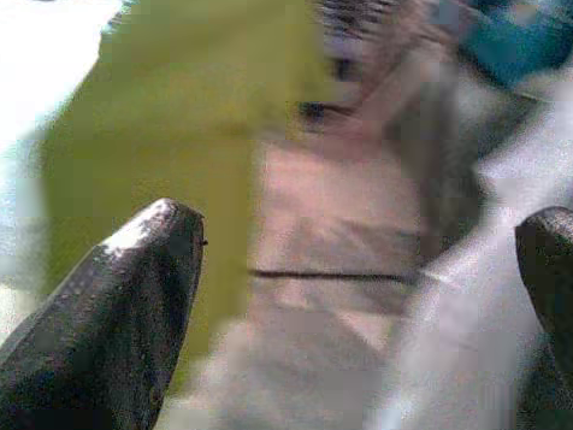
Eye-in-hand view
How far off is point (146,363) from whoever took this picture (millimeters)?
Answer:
The camera is 76mm from point (146,363).
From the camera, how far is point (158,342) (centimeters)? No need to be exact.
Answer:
It's 8cm away.
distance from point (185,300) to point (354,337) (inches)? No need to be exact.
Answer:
Best guess: 39in.
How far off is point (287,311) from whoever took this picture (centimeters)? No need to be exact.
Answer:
106cm.
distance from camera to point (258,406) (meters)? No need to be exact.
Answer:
I'd say 0.92m.
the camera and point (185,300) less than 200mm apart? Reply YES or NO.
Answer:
YES.
